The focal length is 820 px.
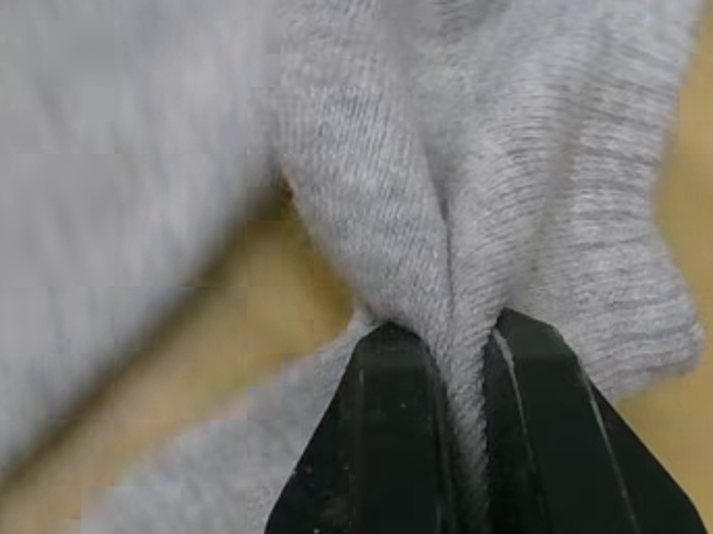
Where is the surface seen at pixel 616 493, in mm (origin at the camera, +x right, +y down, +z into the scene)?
(21, 18, 65)

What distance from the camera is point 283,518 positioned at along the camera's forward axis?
67 mm

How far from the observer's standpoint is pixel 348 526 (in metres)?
0.065

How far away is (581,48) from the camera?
0.107 metres

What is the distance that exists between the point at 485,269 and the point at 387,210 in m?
0.013

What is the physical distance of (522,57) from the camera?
0.107 m

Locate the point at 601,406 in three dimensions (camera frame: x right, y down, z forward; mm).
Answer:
(23, 13, 76)

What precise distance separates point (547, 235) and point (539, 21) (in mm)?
30

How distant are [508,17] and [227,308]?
0.197ft

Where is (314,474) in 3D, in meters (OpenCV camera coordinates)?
(-0.003, 0.018, 0.071)

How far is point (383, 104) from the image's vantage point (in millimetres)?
96

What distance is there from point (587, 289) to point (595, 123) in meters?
0.022

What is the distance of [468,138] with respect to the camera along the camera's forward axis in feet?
0.337

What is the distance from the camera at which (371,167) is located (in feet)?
0.303

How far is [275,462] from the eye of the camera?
102 millimetres

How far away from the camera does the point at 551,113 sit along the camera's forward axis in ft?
0.337

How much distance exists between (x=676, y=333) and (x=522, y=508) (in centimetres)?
5.3

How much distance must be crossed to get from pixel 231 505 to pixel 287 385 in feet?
0.054
